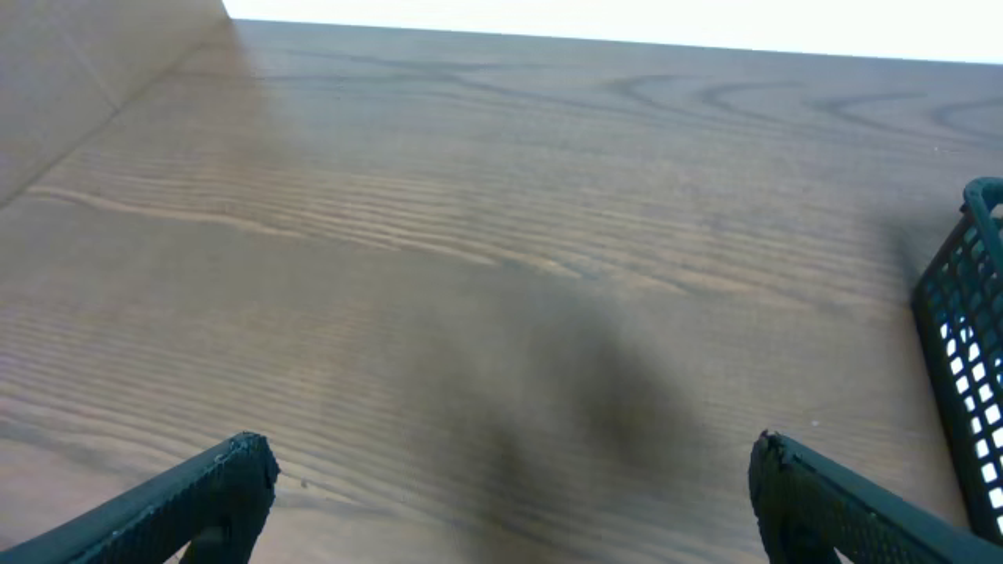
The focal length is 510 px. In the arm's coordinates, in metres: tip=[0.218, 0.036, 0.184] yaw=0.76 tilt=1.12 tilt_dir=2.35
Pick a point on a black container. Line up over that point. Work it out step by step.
Black container: pixel (959, 289)
Going straight down, the gripper lands: below the image
Gap right in the image ≈ 0.252 m
Gap up in the image ≈ 0.144 m
Image right, in the arm's axes = (cos(yaw), sin(yaw)) = (cos(0.76), sin(0.76)) = (0.725, 0.689)
Image up, in the arm's axes = (-sin(yaw), cos(yaw)) = (-0.689, 0.725)
Move = gap right × image right + gap up × image up = 0.252 × (0.725, 0.689) + 0.144 × (-0.689, 0.725) = (0.083, 0.278) m
New position = tip + move = (0.218, 0.036) + (0.083, 0.278) = (0.301, 0.314) m
Distance to move = √(0.083² + 0.278²) = 0.290 m
Lined up before moving (within 0.02 m)? 0.290 ≥ 0.02, so no
